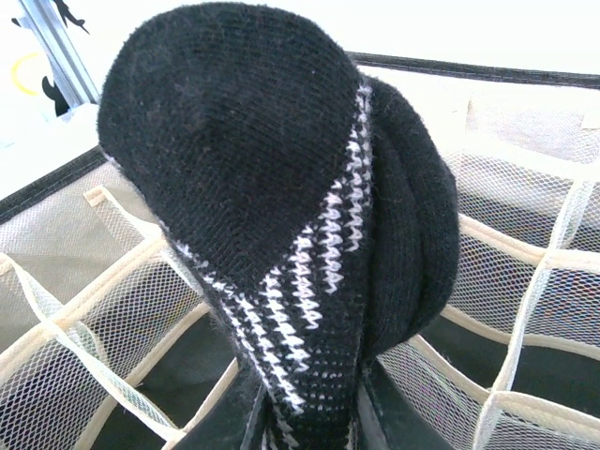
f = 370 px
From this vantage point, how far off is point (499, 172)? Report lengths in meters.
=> Looks like 0.202 meters.
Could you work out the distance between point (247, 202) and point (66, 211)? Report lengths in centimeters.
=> It comes to 19.3 centimeters.
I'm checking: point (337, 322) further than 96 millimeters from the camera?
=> No.
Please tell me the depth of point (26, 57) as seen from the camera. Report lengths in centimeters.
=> That's 57.7 centimeters.
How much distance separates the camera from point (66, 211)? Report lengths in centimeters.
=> I'd say 20.3 centimeters.
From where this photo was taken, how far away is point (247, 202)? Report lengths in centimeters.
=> 5.6 centimeters or so.
